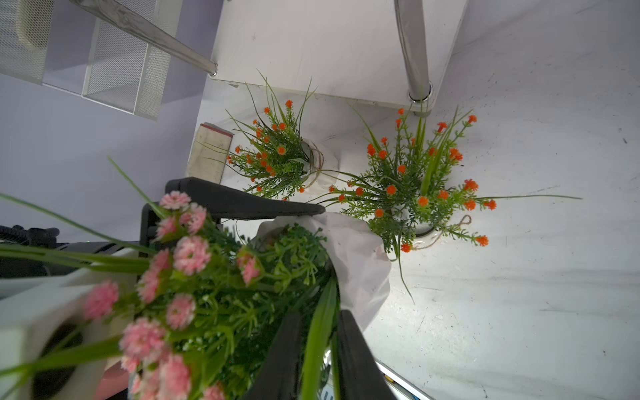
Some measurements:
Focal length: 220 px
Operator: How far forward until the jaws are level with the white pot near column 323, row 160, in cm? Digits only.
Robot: 29.2
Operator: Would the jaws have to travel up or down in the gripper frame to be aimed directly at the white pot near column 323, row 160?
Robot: down
